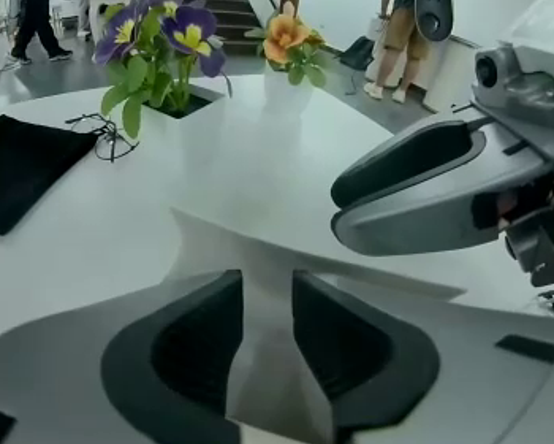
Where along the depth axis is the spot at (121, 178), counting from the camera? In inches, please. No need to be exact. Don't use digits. Eight inches.
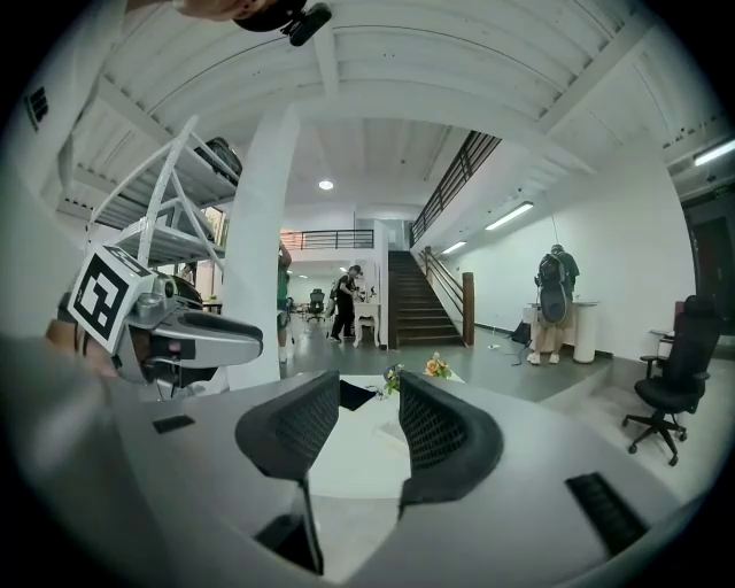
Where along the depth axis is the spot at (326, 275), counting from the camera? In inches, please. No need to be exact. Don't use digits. Two hundred forty-five inches.
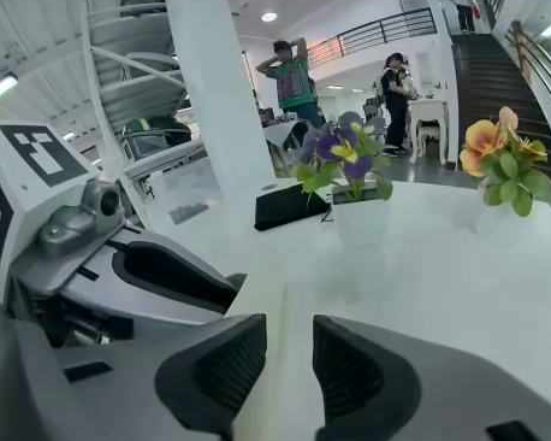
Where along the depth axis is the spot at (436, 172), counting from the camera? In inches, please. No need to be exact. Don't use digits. Sixty inches.
